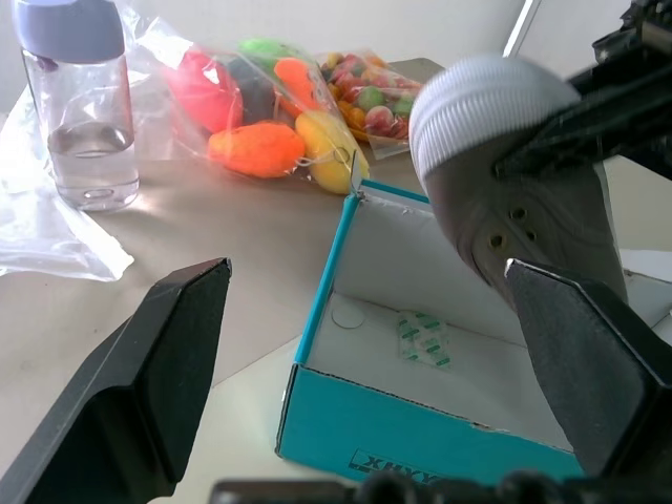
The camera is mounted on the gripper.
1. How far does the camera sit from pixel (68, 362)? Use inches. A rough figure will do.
8
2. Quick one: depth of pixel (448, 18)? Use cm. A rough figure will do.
89
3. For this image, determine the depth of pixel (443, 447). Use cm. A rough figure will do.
17
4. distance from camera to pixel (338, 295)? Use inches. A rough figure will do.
11
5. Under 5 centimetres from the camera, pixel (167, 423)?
no
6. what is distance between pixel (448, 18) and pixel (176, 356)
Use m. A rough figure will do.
1.02
